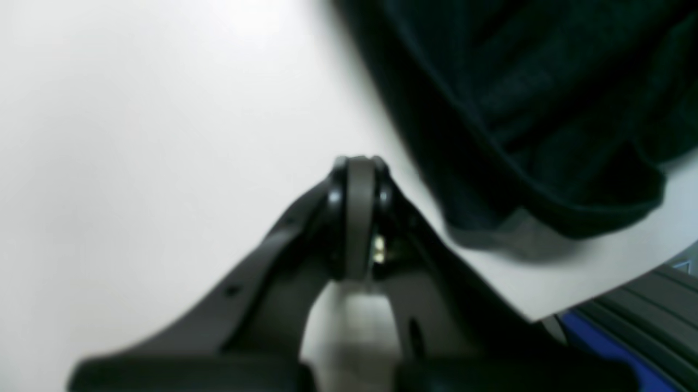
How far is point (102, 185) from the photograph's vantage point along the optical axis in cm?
11.7

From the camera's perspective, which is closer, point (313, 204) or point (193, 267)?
point (313, 204)

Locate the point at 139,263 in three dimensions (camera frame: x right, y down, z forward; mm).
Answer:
(-91, 27, 125)

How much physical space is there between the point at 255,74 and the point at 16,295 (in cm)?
14.1

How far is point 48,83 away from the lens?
107mm

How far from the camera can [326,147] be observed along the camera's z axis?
0.394 ft

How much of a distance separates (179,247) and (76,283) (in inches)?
1.89

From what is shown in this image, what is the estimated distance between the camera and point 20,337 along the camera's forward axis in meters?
0.129

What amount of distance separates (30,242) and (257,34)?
0.126 m

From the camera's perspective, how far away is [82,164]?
0.114 m

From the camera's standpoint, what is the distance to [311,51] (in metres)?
0.112

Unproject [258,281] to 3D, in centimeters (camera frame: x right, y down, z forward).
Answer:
(-2.1, 1.8, 6.4)

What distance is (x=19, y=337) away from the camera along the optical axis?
0.422 ft

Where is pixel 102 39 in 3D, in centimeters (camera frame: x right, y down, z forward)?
(-9.2, -5.8, 10.6)

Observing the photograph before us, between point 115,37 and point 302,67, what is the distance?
6.8cm

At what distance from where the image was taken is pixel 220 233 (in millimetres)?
124

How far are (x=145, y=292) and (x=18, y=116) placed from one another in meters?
0.083

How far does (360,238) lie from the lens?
99mm

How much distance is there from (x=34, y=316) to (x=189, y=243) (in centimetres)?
7.9
